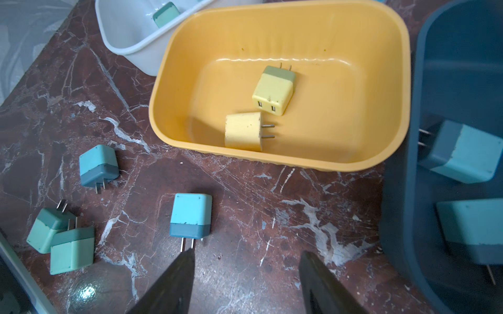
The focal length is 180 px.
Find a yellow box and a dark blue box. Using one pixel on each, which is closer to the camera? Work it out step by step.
Yellow box: pixel (299, 33), depth ≈ 21.0 cm
Dark blue box: pixel (399, 217), depth ≈ 12.8 cm
Compare the depths: 12.8 < 21.0
Closer: dark blue box
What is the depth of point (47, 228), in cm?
23.4
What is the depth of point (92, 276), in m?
0.23
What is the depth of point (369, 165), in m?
0.14
